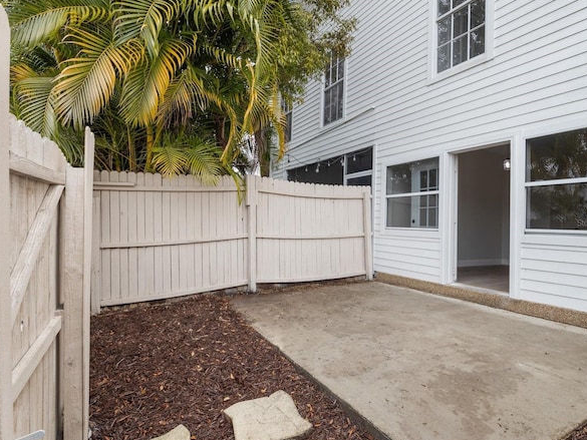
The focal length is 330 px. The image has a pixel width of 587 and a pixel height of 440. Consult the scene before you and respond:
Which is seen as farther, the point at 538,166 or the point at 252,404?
the point at 538,166

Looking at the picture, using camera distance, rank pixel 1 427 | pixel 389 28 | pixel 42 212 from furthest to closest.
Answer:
pixel 389 28
pixel 42 212
pixel 1 427

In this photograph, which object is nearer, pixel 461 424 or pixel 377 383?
pixel 461 424

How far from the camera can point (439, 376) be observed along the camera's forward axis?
2414 mm

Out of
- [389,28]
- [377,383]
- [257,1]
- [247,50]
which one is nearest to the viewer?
[377,383]

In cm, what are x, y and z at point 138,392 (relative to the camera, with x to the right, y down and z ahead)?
(-106, 119, 224)

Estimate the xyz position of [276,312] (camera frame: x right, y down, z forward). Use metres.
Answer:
(-0.21, 1.13, 3.99)

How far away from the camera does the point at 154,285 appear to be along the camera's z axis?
4.06 m

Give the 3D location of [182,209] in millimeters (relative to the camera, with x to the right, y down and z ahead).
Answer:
(-1446, -127, 4262)

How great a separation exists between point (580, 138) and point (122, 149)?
5.45 m

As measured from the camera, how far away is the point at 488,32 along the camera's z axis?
441 cm

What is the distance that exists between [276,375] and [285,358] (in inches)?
10.5

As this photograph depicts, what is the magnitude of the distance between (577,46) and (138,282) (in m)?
5.64

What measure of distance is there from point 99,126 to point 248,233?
7.67 ft

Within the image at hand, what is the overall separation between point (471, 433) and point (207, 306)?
302 cm

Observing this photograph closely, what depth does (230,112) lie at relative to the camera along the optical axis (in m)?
3.97

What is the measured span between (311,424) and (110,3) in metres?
4.18

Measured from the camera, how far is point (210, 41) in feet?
13.8

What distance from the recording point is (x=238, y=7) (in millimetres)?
3371

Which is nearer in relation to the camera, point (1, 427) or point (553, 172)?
point (1, 427)

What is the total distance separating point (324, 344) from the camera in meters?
3.01

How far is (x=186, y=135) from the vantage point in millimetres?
4337

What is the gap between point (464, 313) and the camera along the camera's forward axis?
4.04 meters
